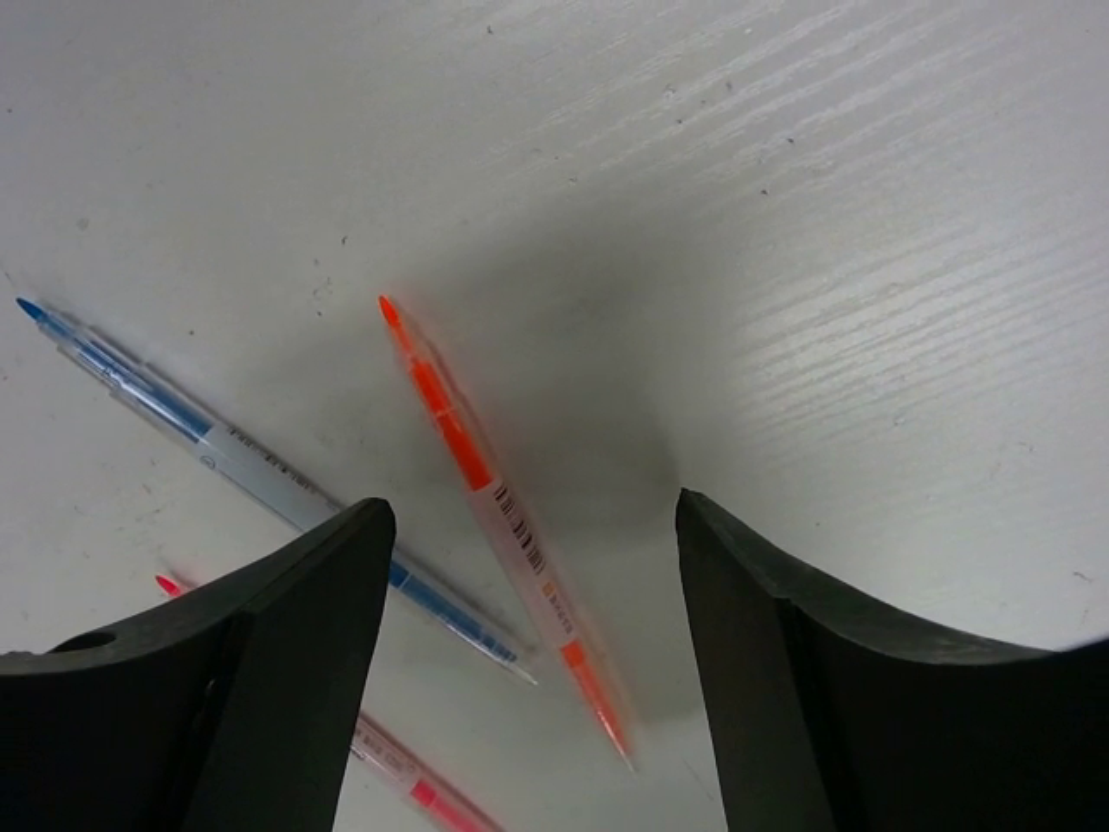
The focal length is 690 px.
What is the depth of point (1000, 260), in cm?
13.0
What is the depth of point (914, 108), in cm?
11.9
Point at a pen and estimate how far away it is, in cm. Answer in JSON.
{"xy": [494, 503], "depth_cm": 15.7}
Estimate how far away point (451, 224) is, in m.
0.133
